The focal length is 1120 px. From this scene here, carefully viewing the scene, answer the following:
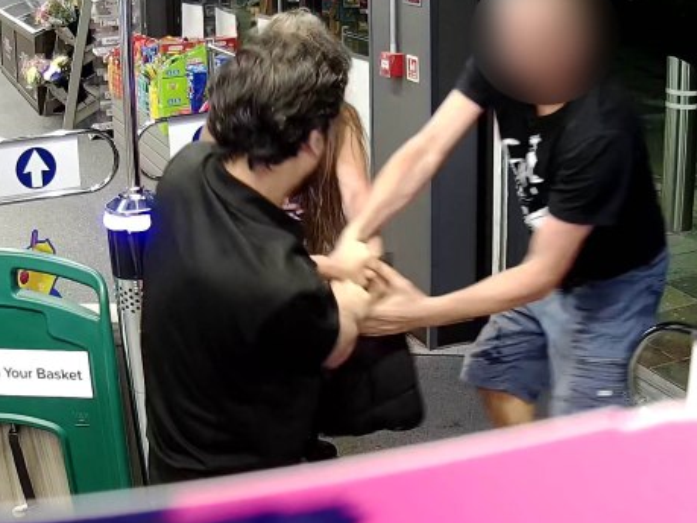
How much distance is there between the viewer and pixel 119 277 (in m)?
2.12

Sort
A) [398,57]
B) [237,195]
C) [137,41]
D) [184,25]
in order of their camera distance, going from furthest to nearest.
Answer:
[184,25]
[137,41]
[398,57]
[237,195]

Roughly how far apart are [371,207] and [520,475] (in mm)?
2004

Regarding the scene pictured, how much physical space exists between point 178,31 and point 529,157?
25.4 ft

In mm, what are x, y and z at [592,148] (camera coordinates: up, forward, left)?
(220, 2166, -474)

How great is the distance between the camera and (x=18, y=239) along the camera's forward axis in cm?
673

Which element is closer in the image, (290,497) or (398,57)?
(290,497)

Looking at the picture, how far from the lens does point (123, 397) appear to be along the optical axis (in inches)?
93.8

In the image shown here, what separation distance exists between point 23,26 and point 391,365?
36.4 ft

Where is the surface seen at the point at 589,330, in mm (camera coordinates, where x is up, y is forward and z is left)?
(-152, 2485, -533)

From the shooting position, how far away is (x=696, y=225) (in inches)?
236

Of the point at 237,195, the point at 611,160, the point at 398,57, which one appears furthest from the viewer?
the point at 398,57

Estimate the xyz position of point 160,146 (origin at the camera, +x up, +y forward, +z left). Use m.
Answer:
(0.71, 6.96, 1.17)

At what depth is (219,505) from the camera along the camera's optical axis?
0.41 m

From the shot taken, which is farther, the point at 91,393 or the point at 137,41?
the point at 137,41

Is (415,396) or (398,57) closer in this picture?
(415,396)

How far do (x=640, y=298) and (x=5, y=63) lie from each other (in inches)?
519

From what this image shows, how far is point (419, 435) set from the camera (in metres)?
3.97

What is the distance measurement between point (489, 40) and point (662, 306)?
284cm

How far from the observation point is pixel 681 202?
19.2 feet

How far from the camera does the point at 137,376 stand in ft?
7.45

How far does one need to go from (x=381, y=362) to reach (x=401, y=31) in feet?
9.40

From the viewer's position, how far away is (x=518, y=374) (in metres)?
2.76
